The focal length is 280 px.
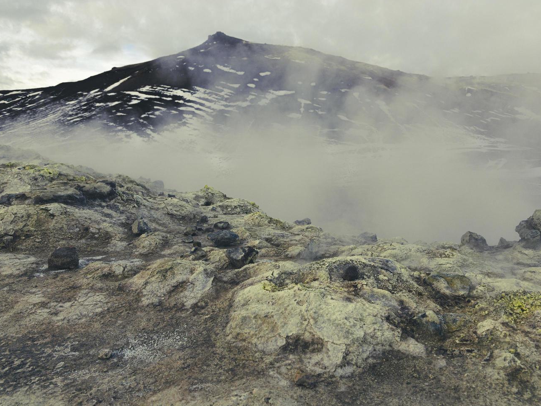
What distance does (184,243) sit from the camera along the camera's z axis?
40.2 feet

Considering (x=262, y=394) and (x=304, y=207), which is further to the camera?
(x=304, y=207)

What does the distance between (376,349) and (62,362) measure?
582 centimetres

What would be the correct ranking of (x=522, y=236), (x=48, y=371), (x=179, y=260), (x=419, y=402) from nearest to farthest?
(x=419, y=402) < (x=48, y=371) < (x=179, y=260) < (x=522, y=236)

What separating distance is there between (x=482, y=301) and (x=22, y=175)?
19618mm

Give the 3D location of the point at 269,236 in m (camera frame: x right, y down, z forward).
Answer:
(-0.01, 1.60, 13.42)

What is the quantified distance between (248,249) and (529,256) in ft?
43.2

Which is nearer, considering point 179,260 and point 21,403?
point 21,403

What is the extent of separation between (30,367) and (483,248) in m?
18.1

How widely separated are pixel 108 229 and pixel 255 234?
20.0 ft

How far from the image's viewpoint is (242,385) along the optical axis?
464 cm

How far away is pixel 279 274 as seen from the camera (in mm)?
7706

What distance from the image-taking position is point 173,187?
44.4m

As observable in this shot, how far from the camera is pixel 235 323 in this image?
6259mm

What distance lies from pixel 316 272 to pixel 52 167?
61.1 ft

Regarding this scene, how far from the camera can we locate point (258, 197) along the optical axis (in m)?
56.1

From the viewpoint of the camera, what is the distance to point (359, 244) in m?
15.8

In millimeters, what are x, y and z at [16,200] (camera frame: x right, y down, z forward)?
(-10437, -106, 12070)

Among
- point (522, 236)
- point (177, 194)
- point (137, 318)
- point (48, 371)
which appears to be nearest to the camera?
point (48, 371)

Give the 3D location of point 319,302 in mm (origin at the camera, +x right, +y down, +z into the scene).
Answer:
(1085, 2189, 6124)

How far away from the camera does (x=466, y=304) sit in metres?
6.69

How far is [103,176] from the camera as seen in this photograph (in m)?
21.9

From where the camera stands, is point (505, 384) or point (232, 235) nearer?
point (505, 384)
